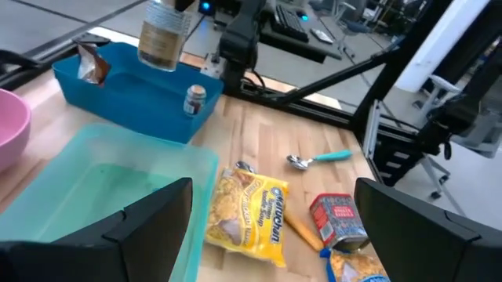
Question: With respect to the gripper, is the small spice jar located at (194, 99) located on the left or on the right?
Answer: left

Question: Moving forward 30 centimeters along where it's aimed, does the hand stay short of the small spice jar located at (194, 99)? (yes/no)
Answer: Yes

